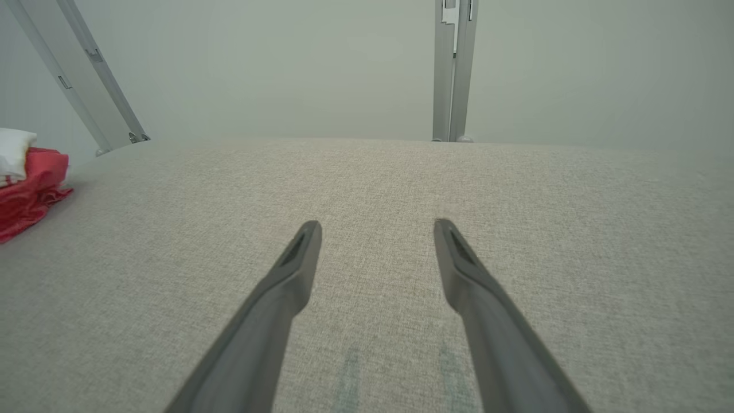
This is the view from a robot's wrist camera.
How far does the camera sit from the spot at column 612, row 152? about 11.1 inches
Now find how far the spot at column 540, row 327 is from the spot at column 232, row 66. about 29.2 inches
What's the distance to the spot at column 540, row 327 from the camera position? about 5.7 inches
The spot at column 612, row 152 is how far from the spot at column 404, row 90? about 14.6 inches
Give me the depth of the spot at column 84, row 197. about 12.4 inches
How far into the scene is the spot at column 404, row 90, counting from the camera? about 22.0 inches
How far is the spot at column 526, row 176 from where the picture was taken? about 10.0 inches
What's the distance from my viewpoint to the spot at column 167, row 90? about 28.9 inches
